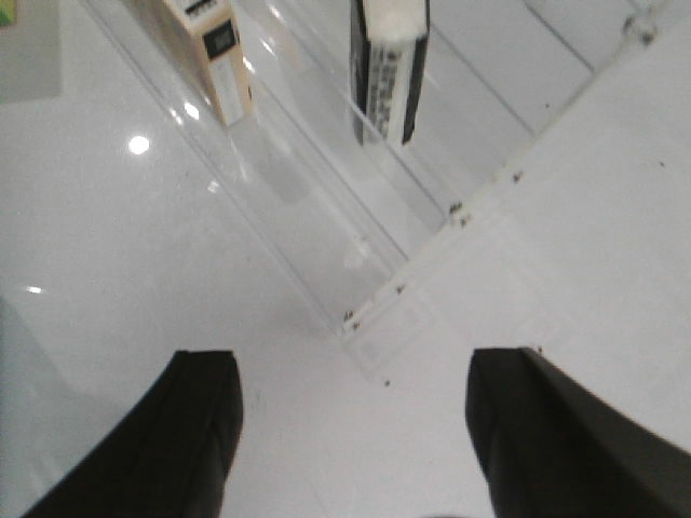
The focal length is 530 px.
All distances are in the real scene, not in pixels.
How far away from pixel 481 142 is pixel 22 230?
0.278m

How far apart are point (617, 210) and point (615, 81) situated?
3.59 inches

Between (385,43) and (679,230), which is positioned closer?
(385,43)

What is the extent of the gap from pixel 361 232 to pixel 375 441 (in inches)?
4.59

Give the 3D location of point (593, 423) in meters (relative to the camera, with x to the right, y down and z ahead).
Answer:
(0.038, 0.027, 0.080)

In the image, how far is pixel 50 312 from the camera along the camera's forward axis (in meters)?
0.296

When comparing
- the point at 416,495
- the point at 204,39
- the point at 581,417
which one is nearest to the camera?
the point at 581,417

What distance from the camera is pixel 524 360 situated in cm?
10.5

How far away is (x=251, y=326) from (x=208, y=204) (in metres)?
0.078

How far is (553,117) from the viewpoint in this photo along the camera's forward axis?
1.123 feet

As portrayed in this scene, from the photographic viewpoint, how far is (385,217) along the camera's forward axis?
31.9 cm

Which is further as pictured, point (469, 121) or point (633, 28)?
point (633, 28)

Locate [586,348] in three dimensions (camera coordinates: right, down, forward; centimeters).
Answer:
(13.8, 5.7, 30.1)

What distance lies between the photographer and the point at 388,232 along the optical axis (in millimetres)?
316

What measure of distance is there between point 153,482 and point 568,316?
0.278 m

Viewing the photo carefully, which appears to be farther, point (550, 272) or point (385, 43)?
point (550, 272)

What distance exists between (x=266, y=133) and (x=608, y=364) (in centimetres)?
24.1

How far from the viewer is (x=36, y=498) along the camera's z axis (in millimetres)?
270

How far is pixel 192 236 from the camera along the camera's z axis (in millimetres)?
311

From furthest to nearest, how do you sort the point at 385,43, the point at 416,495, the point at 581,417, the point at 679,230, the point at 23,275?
1. the point at 679,230
2. the point at 23,275
3. the point at 416,495
4. the point at 385,43
5. the point at 581,417

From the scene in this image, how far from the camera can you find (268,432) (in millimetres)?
283

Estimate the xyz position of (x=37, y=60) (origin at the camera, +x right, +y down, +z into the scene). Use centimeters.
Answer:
(-19.3, -11.7, 33.9)

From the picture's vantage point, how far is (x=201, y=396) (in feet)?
0.313
